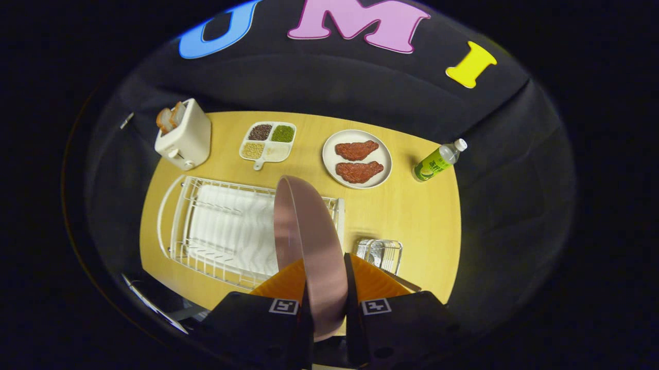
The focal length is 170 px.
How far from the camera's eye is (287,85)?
0.427 meters

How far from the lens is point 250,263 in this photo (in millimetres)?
331

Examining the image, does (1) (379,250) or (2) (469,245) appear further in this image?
(2) (469,245)

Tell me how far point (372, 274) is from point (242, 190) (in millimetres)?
392

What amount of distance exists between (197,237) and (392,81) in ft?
2.564

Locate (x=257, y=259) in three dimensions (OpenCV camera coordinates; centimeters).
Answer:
(-18.0, 18.2, 33.7)

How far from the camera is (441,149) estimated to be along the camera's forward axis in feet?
1.138

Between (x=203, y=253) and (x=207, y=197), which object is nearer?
(x=203, y=253)

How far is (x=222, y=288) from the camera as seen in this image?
297 millimetres

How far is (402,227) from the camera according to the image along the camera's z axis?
0.416m

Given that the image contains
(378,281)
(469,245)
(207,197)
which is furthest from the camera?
(469,245)

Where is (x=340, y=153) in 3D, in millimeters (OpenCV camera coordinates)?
(17, -120, 458)

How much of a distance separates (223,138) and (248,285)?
1.646ft

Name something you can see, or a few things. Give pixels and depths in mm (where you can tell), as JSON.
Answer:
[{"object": "small wire basket", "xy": [382, 253]}, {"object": "green bottle", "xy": [438, 160], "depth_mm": 362}, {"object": "wooden table", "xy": [422, 226], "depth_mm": 423}, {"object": "white wire dish rack", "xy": [222, 231]}, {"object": "pink plate", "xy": [309, 242], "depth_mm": 93}, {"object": "white toaster", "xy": [184, 135]}]

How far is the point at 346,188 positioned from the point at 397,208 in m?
0.152

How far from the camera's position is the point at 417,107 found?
0.504m

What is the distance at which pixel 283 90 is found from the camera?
0.448 metres

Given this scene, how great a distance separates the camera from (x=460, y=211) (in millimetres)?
452
